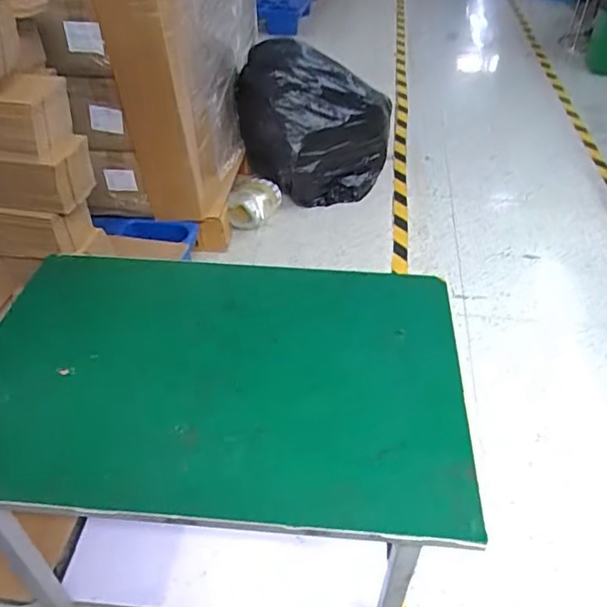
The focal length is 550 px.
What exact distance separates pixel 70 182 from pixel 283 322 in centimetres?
49.3

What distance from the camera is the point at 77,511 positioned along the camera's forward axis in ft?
1.747

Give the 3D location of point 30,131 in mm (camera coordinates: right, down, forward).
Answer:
(-415, -261, 843)

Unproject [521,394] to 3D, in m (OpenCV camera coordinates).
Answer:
(0.500, 0.209, 1.269)

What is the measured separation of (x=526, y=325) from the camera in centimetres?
144.9

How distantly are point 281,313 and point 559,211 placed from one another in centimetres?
142.6

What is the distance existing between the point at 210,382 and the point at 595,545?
83.2cm

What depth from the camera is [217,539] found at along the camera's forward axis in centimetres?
88.1

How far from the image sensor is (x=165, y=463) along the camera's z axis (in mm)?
574

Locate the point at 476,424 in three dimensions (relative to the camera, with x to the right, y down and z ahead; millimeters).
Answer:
(372, 260, 1189)

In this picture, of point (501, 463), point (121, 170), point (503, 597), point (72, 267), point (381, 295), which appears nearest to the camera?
point (381, 295)

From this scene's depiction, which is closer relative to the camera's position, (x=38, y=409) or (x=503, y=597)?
(x=38, y=409)

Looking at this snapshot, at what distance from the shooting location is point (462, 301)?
1495 mm

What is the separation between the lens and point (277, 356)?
666 millimetres

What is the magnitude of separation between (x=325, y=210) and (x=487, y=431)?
91.7 cm

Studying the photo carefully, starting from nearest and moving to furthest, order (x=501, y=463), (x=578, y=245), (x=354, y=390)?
(x=354, y=390), (x=501, y=463), (x=578, y=245)

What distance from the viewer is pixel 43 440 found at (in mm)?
605

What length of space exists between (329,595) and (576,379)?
813 millimetres

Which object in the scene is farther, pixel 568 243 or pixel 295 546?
pixel 568 243

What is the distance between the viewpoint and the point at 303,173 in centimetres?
173.3

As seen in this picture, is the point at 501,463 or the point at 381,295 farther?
the point at 501,463

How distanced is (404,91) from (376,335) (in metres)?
2.052

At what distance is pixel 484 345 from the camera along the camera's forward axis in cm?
136.9
